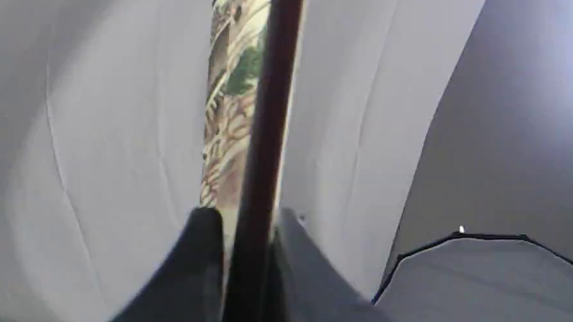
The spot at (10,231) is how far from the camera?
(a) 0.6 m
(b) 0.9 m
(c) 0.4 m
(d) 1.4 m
d
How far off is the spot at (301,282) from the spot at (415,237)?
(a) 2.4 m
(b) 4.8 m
a
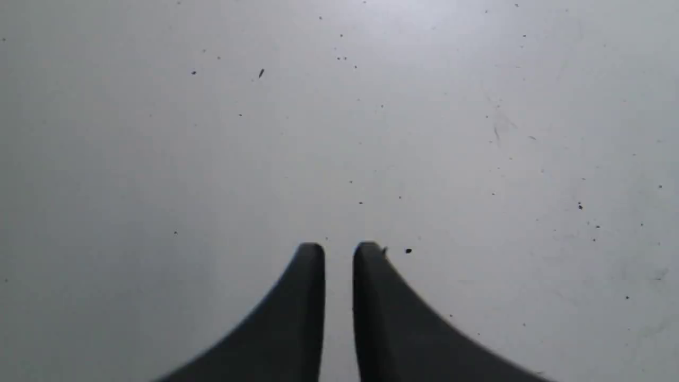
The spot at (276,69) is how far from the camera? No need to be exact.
0.2 m
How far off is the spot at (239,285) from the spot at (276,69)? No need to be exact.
0.1 m
